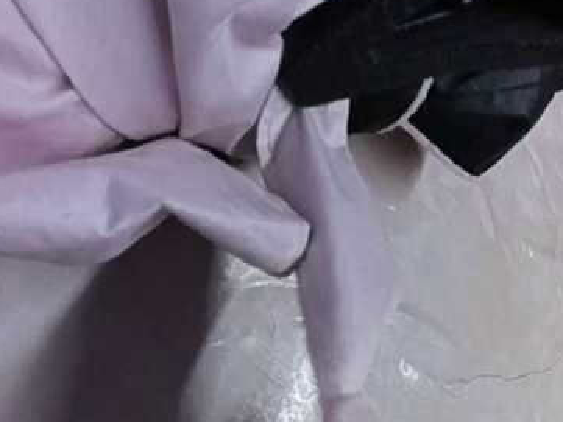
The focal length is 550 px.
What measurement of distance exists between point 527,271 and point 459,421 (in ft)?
0.20

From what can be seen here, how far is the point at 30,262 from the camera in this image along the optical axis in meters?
0.09

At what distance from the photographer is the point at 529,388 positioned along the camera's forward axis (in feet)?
0.48

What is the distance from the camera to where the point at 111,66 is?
0.07m

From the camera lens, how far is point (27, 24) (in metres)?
0.06

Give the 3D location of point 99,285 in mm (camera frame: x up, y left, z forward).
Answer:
(-13, 32, 92)

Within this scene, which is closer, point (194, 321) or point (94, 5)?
point (94, 5)

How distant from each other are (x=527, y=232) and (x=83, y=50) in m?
0.15

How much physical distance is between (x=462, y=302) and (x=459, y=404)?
0.092ft

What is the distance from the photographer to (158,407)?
3.58 inches

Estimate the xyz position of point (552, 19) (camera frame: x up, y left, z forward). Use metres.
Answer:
(0.034, -0.049, 0.087)

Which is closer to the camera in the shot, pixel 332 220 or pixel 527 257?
pixel 332 220

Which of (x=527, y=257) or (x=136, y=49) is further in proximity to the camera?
(x=527, y=257)

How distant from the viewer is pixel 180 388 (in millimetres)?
94

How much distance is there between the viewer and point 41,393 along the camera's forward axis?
0.265ft

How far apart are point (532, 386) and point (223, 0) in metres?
0.14

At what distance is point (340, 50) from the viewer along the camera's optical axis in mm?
80

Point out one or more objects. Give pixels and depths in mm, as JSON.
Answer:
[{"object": "pink fabric", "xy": [334, 270], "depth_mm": 80}]
